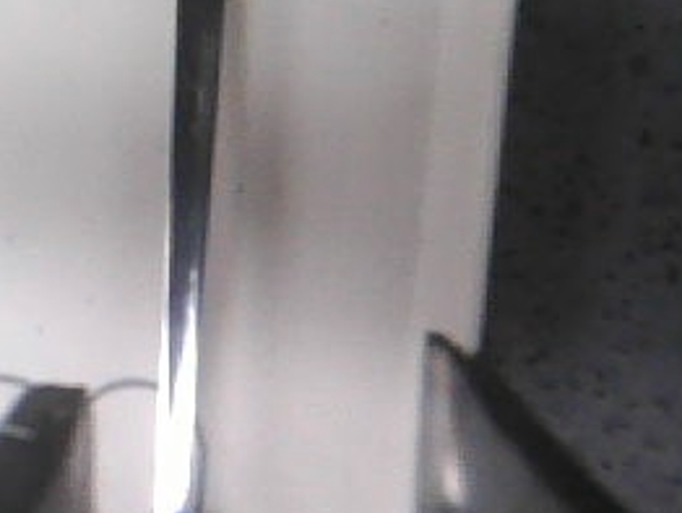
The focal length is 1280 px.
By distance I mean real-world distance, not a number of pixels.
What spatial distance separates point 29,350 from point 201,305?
0.03m

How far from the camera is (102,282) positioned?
20.0 centimetres

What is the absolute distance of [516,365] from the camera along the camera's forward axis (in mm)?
211

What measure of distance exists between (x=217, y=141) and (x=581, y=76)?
5.8 centimetres

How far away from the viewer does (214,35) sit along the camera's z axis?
19.2 cm

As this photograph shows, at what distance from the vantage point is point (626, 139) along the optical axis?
0.671 feet

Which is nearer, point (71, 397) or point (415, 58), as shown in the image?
point (71, 397)

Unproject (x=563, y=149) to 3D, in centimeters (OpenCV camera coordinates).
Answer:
(3.5, -1.7, 20.4)

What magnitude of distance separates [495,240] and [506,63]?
0.03 m

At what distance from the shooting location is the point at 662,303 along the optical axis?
21.1cm

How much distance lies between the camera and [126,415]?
0.673ft

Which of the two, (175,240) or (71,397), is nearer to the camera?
(71,397)

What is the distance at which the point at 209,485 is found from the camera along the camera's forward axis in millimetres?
209

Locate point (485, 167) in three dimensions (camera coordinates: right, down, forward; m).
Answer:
(0.022, -0.014, 0.197)

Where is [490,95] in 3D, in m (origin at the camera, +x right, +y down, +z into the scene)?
(0.023, -0.025, 0.198)

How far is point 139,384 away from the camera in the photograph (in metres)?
0.20

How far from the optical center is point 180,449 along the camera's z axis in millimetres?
208

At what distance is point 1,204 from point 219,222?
34 millimetres

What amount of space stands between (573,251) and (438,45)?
0.131 ft
